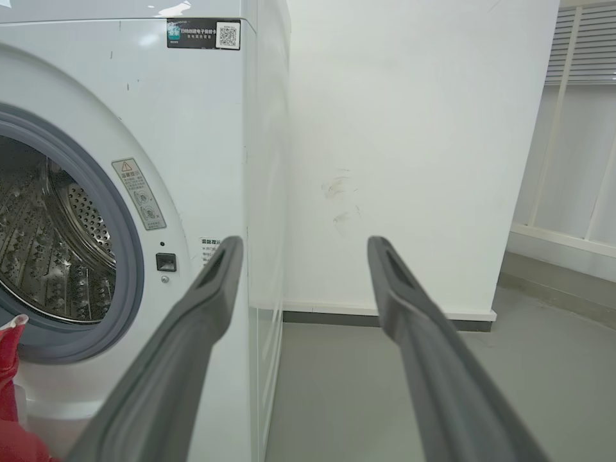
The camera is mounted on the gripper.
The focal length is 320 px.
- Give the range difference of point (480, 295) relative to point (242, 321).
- 64.1 centimetres
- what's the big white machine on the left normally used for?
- washing clothes
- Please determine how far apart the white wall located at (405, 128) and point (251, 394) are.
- 74.6 centimetres
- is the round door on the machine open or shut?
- it's open
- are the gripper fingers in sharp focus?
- no, the gripper fingers look blurry compared with the things behind them.
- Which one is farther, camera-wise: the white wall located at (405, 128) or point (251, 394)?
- The white wall located at (405, 128)
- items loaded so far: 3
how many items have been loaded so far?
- 3 items have been loaded so far.
